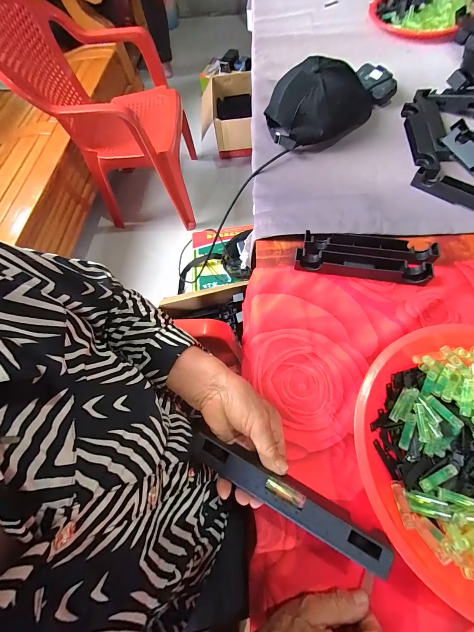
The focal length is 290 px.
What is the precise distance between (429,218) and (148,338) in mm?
482

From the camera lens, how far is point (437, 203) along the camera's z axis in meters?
0.477

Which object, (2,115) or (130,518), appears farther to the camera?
(2,115)

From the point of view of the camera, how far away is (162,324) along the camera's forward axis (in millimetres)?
356

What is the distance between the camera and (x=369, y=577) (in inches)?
12.79

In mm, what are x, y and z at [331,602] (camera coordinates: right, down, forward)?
(89, 264, 297)

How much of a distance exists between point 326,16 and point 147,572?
1.281 metres

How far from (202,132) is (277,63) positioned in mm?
635

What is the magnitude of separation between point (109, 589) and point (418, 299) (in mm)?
447

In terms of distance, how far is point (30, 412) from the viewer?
0.187m

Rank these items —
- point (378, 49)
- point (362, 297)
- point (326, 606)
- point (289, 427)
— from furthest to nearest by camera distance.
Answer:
point (378, 49), point (362, 297), point (289, 427), point (326, 606)

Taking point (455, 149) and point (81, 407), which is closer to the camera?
point (81, 407)

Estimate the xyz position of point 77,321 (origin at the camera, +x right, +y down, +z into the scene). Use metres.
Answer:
(-0.135, 0.002, 0.257)

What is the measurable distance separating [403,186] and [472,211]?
0.118 metres

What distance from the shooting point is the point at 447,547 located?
0.935ft

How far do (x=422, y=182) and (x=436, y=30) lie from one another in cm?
55.2

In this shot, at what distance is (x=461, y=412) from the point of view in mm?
322

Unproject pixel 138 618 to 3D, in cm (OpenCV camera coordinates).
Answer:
(-6.6, 20.4, 22.4)

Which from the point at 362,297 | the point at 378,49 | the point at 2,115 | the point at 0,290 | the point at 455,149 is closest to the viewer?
the point at 0,290

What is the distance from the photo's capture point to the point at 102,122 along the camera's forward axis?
0.928m

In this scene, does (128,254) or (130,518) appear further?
(128,254)

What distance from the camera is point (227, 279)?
0.953m

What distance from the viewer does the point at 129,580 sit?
0.224m
